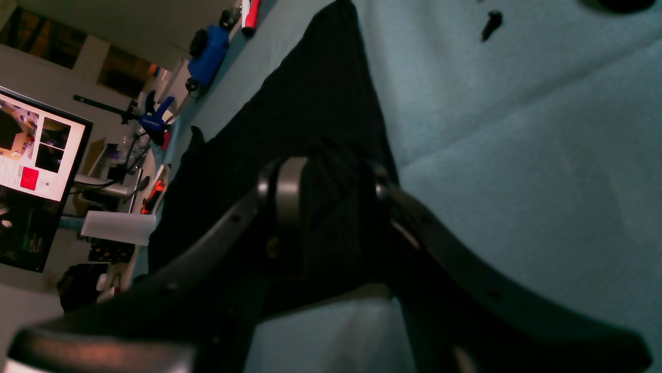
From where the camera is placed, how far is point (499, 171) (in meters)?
0.165

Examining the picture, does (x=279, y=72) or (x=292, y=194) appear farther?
(x=279, y=72)

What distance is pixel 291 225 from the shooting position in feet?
0.284

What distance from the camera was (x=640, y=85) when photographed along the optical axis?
0.431 feet

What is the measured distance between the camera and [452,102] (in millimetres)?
196

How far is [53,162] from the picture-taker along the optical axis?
0.841m

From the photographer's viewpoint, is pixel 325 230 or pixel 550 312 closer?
pixel 550 312

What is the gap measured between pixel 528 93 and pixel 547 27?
0.042m

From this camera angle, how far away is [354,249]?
0.219 m

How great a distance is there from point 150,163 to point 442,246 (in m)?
0.977

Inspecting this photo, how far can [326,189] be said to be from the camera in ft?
0.828

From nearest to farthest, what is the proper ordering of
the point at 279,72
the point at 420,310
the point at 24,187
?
the point at 420,310 < the point at 279,72 < the point at 24,187

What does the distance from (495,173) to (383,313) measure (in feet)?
0.376

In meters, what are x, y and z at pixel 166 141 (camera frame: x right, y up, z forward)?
(-0.443, 0.122, 0.753)

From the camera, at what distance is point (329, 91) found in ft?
0.958

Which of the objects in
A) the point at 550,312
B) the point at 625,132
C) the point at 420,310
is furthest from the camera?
the point at 625,132

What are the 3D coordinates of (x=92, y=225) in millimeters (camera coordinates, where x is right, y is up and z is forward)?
(-550, -87, 643)

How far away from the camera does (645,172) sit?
0.124 m

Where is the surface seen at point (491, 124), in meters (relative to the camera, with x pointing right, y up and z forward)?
(0.097, 0.038, 0.174)

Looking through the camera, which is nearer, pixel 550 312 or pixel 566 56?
pixel 550 312

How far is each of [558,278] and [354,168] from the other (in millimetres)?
150

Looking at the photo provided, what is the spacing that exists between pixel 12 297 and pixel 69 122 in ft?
3.219

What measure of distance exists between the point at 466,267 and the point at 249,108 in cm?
41.0
